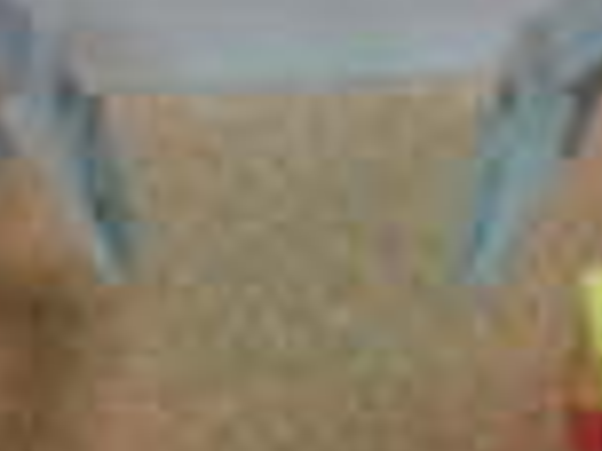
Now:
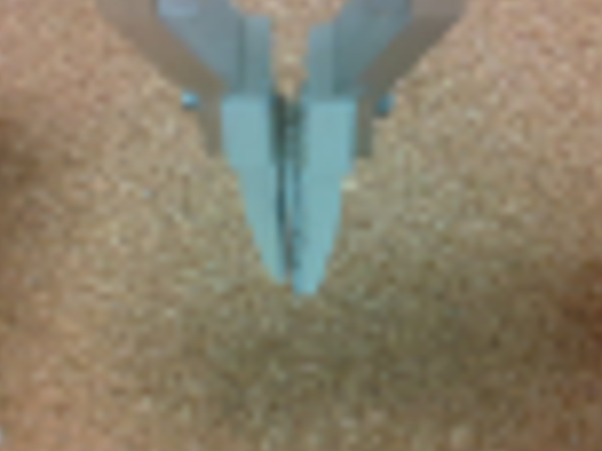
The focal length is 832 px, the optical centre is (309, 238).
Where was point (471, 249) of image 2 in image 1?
[445, 367]
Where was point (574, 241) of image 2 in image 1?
[529, 358]
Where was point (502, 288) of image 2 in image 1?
[473, 399]
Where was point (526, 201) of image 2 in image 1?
[490, 328]
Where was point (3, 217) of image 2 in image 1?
[53, 357]
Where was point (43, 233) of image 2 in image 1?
[86, 369]
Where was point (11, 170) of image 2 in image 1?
[59, 318]
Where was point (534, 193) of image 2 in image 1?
[495, 320]
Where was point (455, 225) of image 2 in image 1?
[431, 348]
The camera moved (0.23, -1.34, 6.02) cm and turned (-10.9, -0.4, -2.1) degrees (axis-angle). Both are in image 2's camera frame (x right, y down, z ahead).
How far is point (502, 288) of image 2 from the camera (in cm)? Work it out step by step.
In image 1: (473, 399)
Lens distortion: small
Corrected for the turn = (473, 399) rotated by (10.9, 0.4, 2.1) degrees = (473, 245)
Shift in y = 245 - 288 = -43 px
Pixels from centre = 245 - 238 = 7 px
Depth = (focal length * move down - pixels from centre * move ahead) / shift = (832 * (-1.34) - 7 * 6.02) / (-43) = (-1114.88 - 42.14) / (-43) = -1157.02 / (-43) = 26.9 cm
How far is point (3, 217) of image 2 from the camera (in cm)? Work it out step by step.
In image 1: (53, 357)
Lens distortion: small
Corrected for the turn = (53, 357) rotated by (10.9, 0.4, 2.1) degrees = (60, 189)
Shift in x = 60 - 3 = 57 px
Pixels from centre = 60 - 309 = -249 px
Depth = (focal length * move right - pixels from centre * move ahead) / shift = (832 * 0.23 - (-249) * 6.02) / 57 = (191.36 - (-1498.98)) / 57 = 1690.34 / 57 = 29.7 cm
